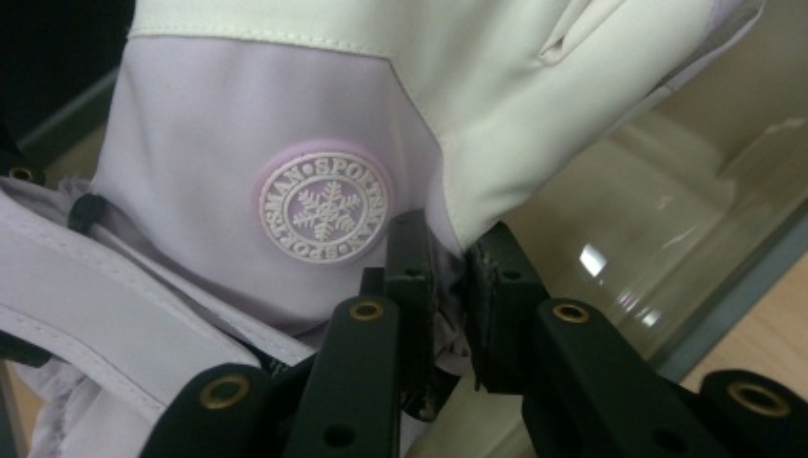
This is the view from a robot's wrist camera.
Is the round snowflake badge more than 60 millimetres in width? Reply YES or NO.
NO.

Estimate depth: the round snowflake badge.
91 millimetres.

